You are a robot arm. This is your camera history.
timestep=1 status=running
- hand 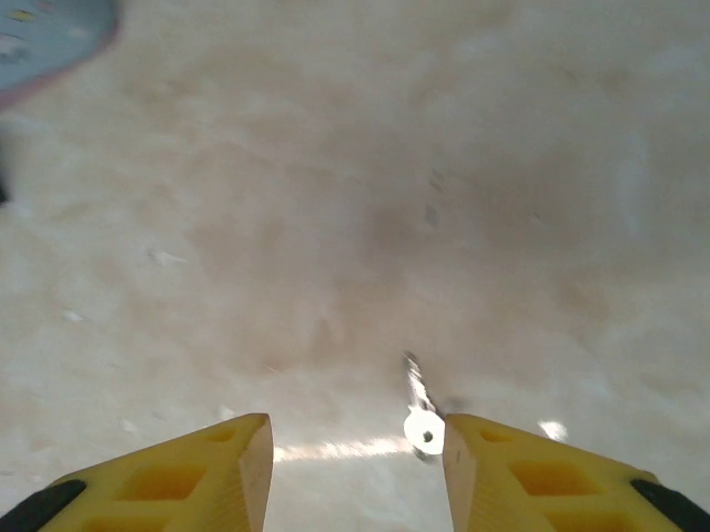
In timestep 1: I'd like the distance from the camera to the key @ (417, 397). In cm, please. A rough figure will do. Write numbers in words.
Eighteen centimetres
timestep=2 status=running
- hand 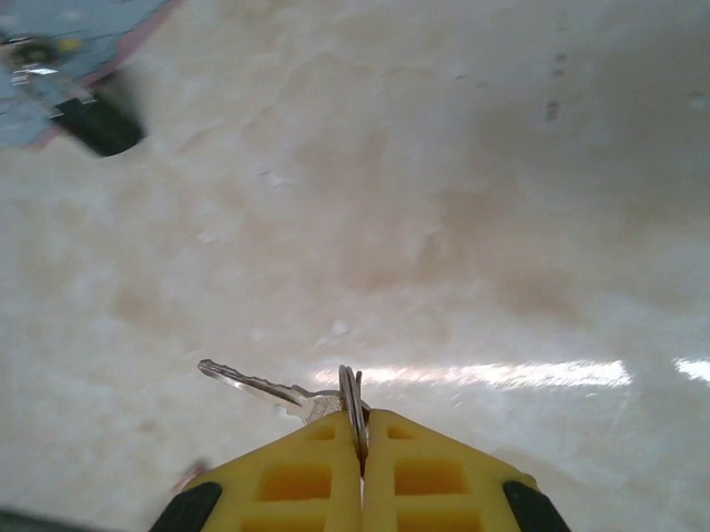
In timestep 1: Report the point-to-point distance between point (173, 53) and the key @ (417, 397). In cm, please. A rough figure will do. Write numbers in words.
Seventeen centimetres
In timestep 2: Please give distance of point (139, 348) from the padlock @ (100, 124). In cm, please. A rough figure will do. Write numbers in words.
Thirteen centimetres
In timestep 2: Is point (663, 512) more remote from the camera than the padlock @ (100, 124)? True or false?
False
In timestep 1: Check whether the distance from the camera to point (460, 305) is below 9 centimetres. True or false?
False
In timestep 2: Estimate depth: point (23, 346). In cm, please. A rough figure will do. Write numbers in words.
Thirty-one centimetres
